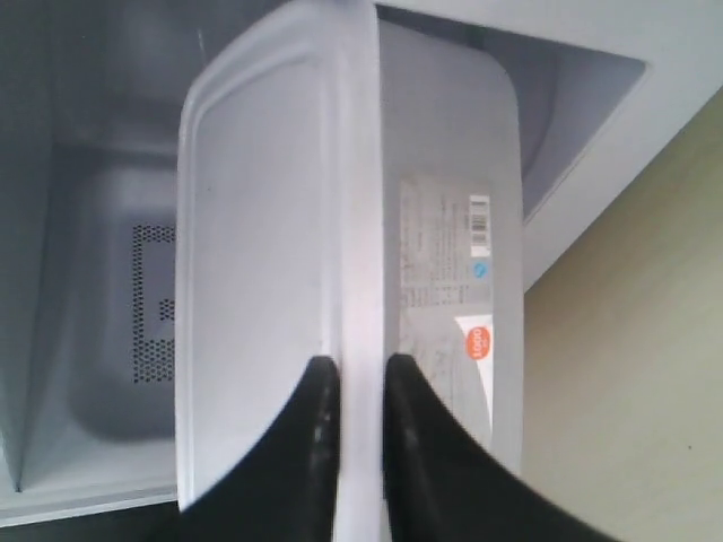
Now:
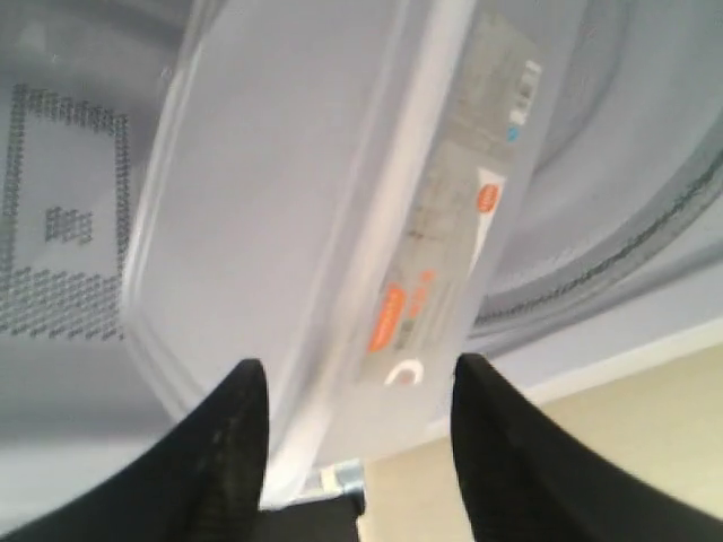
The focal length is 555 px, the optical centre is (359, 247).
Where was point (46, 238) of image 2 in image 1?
[161, 320]
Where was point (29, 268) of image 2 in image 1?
[152, 340]
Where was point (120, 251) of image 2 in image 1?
hidden
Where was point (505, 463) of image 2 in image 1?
on the gripper
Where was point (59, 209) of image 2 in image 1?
[167, 301]
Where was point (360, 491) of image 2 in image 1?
hidden
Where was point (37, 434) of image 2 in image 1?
[160, 434]
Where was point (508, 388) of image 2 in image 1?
on the gripper
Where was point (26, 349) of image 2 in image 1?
[153, 389]
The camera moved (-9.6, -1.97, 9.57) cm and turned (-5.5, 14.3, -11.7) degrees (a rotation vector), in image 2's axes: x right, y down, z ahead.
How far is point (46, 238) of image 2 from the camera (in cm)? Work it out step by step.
Same point in image 1: (161, 320)
Lens distortion: small
Corrected for the turn = (161, 320) rotated by (5.5, -14.3, 11.7) degrees = (-19, 210)
Parallax in x = -19 − 46 = -65 px
Pixels from centre = -19 − 359 = -378 px
Depth = (focal length × move right − pixels from centre × move ahead) / parallax = (555 × (-9.6) − (-378) × 9.57) / (-65) = (-5328 − (-3617.46)) / (-65) = -1710.54 / (-65) = 26.3 cm
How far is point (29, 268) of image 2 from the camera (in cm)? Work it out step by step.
Same point in image 1: (152, 340)
Lens distortion: small
Corrected for the turn = (152, 340) rotated by (5.5, -14.3, 11.7) degrees = (-34, 230)
Parallax in x = -34 − 29 = -63 px
Pixels from centre = -34 − 359 = -393 px
Depth = (focal length × move right − pixels from centre × move ahead) / parallax = (555 × (-9.6) − (-393) × 9.57) / (-63) = (-5328 − (-3761.01)) / (-63) = -1566.99 / (-63) = 24.9 cm
